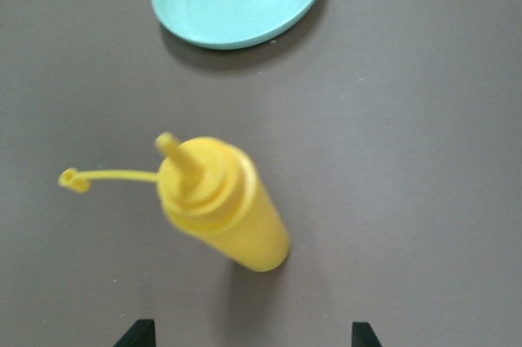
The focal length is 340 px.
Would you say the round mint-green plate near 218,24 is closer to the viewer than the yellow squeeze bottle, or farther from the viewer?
farther
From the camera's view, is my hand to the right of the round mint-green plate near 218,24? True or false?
True.
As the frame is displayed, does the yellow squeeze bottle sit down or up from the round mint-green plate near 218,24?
down
